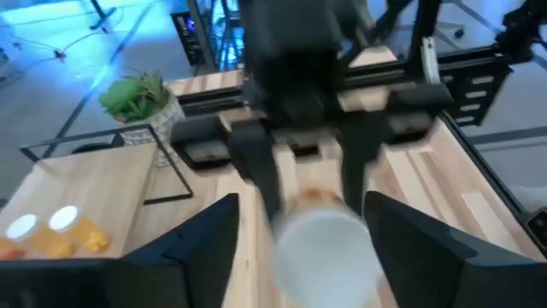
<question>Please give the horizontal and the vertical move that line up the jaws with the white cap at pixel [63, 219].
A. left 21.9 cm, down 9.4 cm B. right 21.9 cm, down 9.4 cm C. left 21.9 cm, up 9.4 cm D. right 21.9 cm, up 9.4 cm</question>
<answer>A</answer>
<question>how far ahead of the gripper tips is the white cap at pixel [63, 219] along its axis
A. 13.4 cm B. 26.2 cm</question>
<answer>A</answer>
